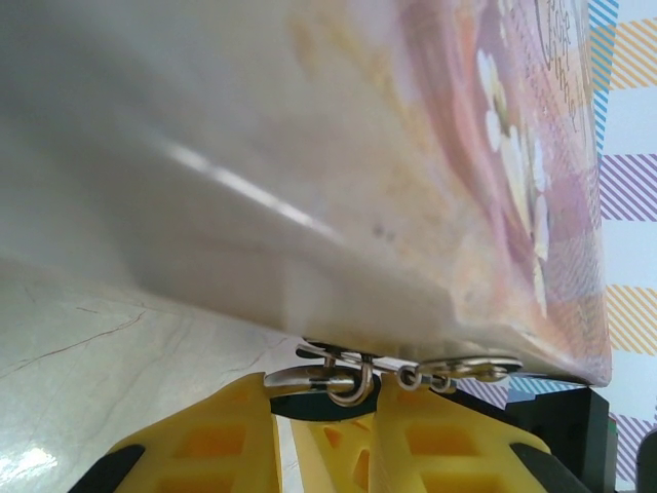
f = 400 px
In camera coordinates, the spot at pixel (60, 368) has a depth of 11.7 cm.
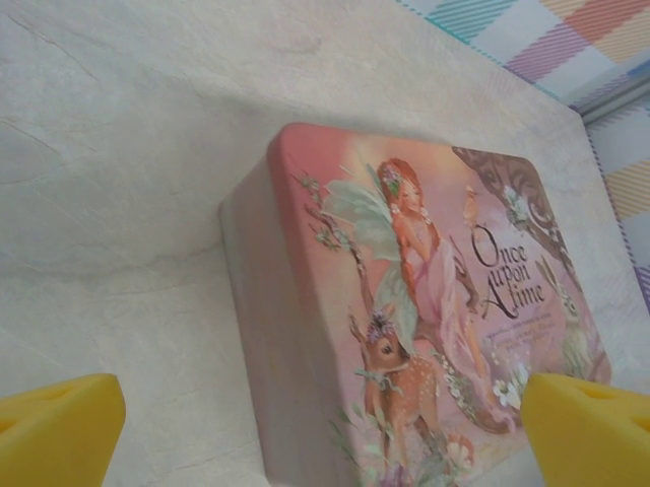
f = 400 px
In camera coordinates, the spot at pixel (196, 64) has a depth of 27.3 cm.
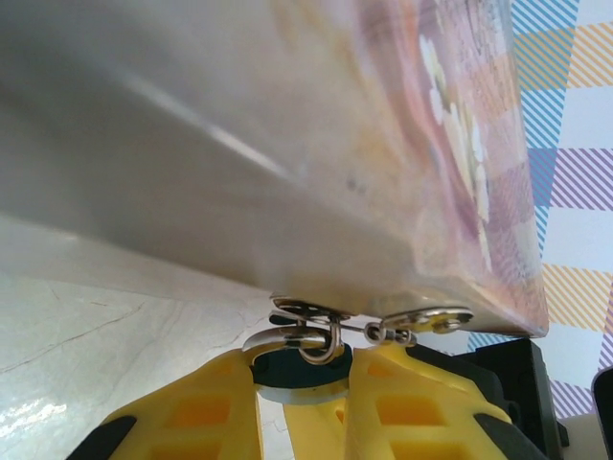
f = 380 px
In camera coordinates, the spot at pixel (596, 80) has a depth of 53.8 cm.
